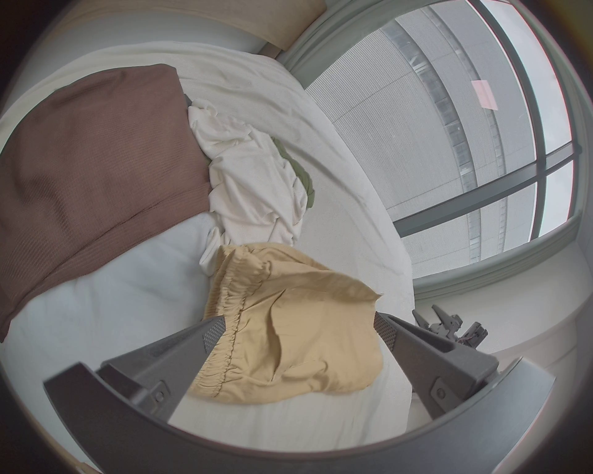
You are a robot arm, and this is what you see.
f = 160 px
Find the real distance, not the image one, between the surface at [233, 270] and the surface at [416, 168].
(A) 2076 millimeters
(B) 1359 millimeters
(B) 1359 millimeters
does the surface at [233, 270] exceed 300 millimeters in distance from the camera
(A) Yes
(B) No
(B) No
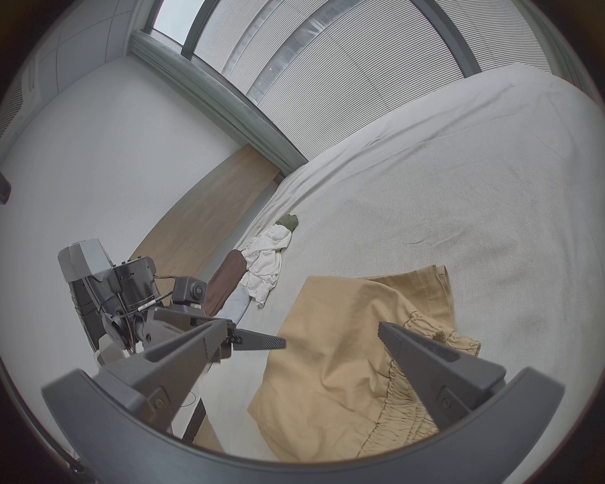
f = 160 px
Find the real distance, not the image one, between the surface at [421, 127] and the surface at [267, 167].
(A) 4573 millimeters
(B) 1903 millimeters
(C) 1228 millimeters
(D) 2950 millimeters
(C) 1228 millimeters
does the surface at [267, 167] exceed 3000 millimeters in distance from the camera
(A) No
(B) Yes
(A) No
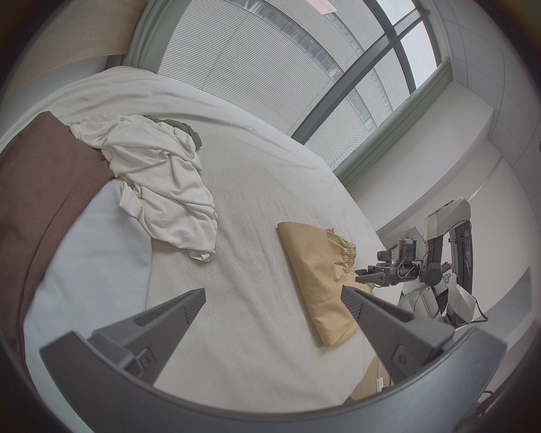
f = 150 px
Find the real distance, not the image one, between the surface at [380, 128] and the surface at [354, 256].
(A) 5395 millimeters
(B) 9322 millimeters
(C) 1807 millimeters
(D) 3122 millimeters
(C) 1807 millimeters
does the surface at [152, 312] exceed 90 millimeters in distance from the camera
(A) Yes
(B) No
(B) No
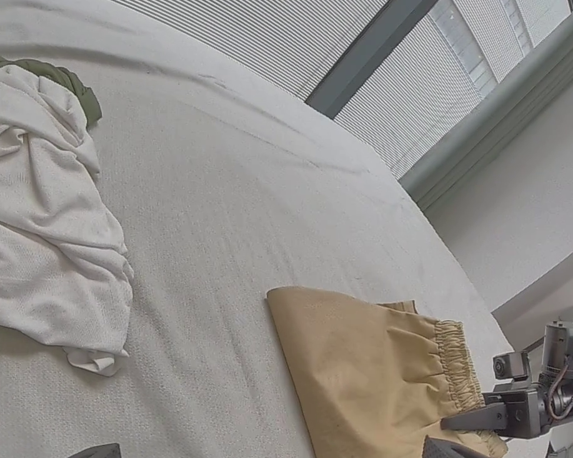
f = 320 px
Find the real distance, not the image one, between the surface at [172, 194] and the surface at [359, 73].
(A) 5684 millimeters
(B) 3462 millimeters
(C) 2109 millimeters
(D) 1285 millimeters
(D) 1285 millimeters
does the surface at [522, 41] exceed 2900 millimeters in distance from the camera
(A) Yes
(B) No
(B) No
